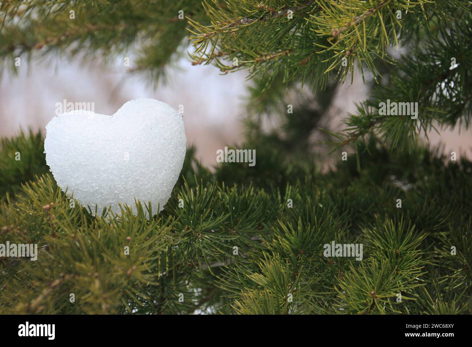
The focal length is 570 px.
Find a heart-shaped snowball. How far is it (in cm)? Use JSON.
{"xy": [118, 155], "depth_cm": 40.3}
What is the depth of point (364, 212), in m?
0.514
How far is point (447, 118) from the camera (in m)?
0.519
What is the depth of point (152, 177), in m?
0.413
